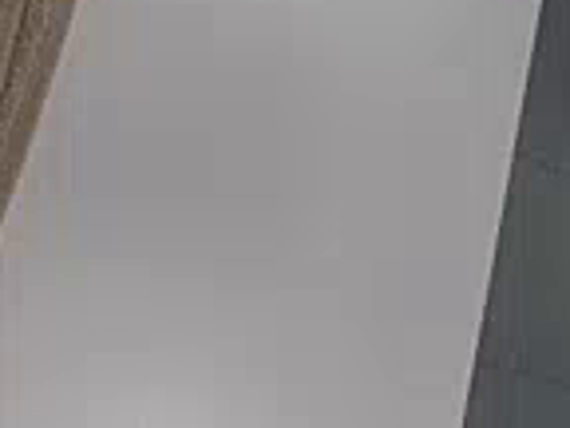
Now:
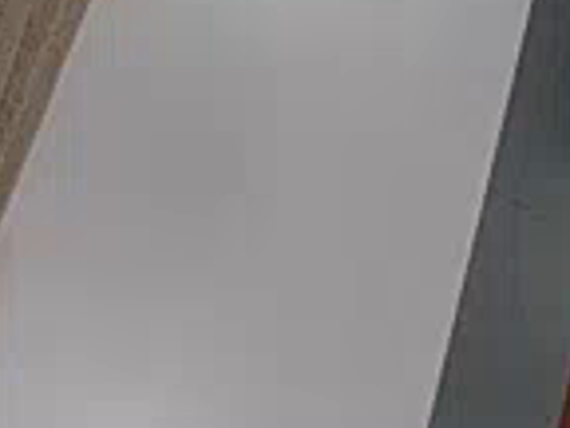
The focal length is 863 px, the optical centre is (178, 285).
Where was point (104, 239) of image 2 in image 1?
[97, 159]
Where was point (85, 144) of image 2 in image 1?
[69, 53]
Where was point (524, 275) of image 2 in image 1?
[569, 246]
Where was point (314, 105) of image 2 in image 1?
[325, 11]
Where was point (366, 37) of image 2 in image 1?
out of view
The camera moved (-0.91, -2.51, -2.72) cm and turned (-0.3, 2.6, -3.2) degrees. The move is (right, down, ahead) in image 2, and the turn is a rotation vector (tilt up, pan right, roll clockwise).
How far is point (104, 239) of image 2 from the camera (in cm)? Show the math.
Match in image 1: (97, 159)
Lens distortion: small
With the camera's turn undone = (97, 159) rotated by (0.3, -2.6, 3.2) degrees = (65, 148)
Disparity in y = 148 - 239 = -91 px
Pixels from centre = 148 - 285 = -137 px
Depth = (focal length * move down - pixels from centre * move ahead) / disparity = (863 * (-2.51) - (-137) * (-2.72)) / (-91) = (-2166.13 - 372.64) / (-91) = -2538.77 / (-91) = 27.9 cm
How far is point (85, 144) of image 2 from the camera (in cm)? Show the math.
Match in image 1: (69, 53)
Lens distortion: small
With the camera's turn undone = (69, 53) rotated by (0.3, -2.6, 3.2) degrees = (42, 40)
Disparity in y = 40 - 144 = -104 px
Pixels from centre = 40 - 285 = -245 px
Depth = (focal length * move down - pixels from centre * move ahead) / disparity = (863 * (-2.51) - (-245) * (-2.72)) / (-104) = (-2166.13 - 666.4) / (-104) = -2832.53 / (-104) = 27.2 cm
